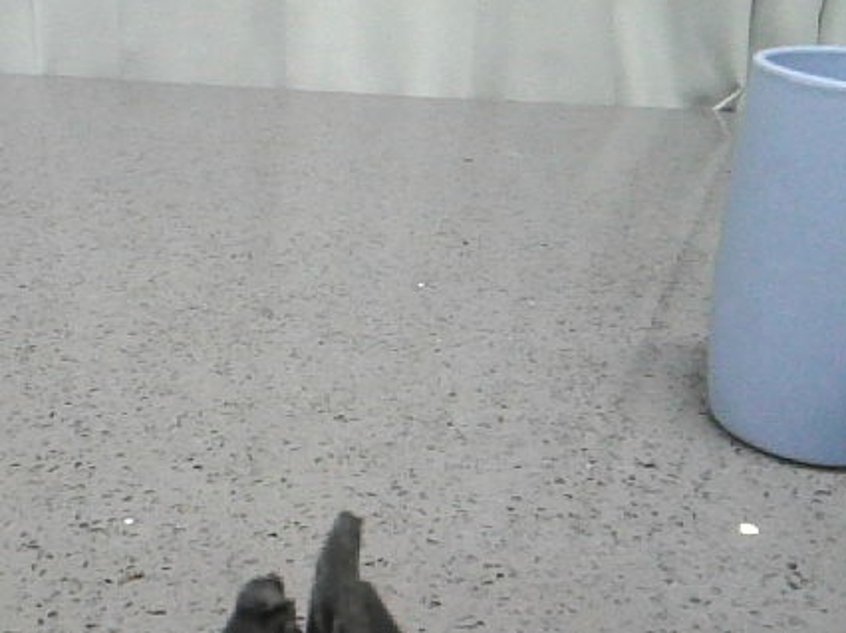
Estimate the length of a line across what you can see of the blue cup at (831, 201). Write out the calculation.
Actual size: about 12.0 cm
Edge pixels: (831, 48), (831, 465)
Size in the image = 465 - 48 = 417 px
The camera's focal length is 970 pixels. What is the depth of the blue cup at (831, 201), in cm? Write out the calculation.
Depth = focal length * actual size / size in the image = 970 * 12.0 / 417 = 27.9 cm
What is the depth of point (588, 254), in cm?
44.0
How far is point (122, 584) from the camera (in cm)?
22.4
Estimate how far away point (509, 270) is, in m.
0.418
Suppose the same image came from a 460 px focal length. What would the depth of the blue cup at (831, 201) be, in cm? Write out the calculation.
Depth = focal length * actual size / size in the image = 460 * 12.0 / 417 = 13.2 cm
